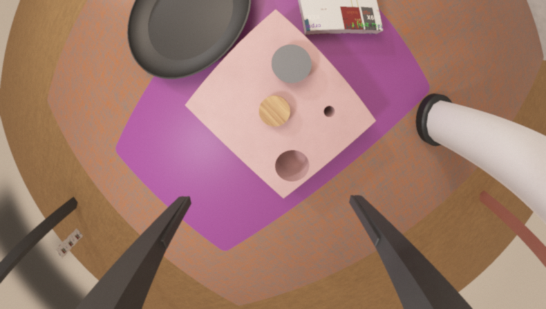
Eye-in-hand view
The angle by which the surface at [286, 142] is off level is 0°.
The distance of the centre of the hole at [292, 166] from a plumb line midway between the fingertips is 0.043 meters.
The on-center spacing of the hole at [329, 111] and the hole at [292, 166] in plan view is 0.082 meters.
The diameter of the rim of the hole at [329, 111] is 0.014 meters.
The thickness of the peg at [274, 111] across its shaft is 0.035 meters.
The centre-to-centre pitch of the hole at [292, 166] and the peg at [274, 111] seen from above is 0.074 meters.
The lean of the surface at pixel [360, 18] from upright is 90°.
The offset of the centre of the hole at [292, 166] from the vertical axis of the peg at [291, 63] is 0.123 meters.
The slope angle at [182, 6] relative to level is 0°.
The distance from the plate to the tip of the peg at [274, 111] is 0.011 meters.
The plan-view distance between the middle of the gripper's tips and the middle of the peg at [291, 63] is 0.085 meters.
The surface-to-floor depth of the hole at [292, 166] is 0.039 meters.
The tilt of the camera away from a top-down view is 21°.
